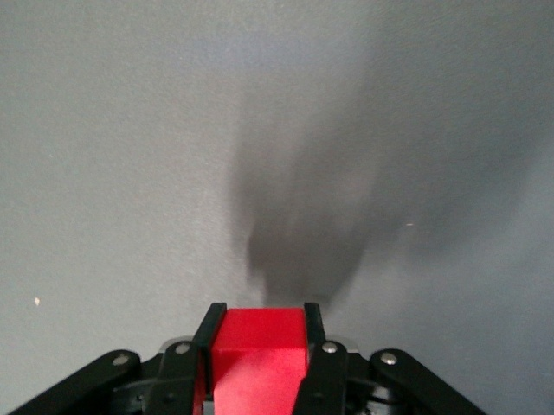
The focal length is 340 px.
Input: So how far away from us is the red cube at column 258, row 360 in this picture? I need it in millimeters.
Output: ~118 mm
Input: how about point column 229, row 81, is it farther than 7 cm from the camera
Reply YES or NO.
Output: YES
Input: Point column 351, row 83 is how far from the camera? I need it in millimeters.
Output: ~152 mm
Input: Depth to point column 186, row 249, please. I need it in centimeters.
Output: ~18.0 cm
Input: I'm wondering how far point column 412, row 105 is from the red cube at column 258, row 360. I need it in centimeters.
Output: ~12.7 cm
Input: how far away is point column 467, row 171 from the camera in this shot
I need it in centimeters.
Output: ~15.9 cm
